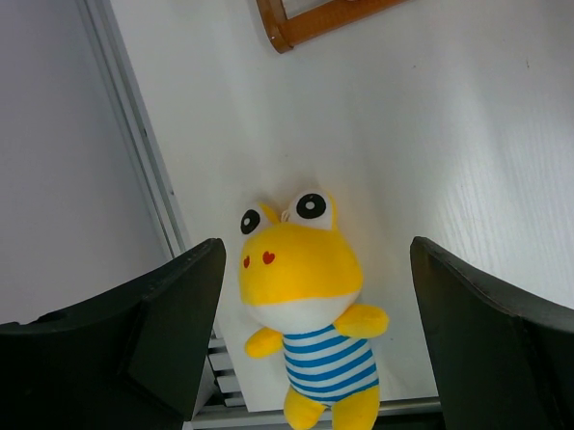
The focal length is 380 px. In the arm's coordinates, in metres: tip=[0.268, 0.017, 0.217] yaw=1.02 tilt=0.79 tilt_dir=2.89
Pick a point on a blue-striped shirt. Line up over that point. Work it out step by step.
Blue-striped shirt: at (331, 366)
Going straight down, the gripper lands at: (382, 192)
Offset right in the picture ≈ -0.030 m
Offset up in the picture ≈ -0.135 m
Picture right, in the arm's axes = (cos(yaw), sin(yaw)) = (cos(1.02), sin(1.02)) = (0.523, 0.852)
Picture up, in the arm's axes = (-sin(yaw), cos(yaw)) = (-0.852, 0.523)
Move = offset right × picture right + offset up × picture up = -0.030 × (0.523, 0.852) + (-0.135) × (-0.852, 0.523) = (0.099, -0.096) m
Target = tip + move = (0.268, 0.017) + (0.099, -0.096) = (0.367, -0.079) m
Distance to move = √(0.099² + (-0.096)²) = 0.138 m
Lined up before the move (within 0.02 m)? 0.138 ≥ 0.02, so no
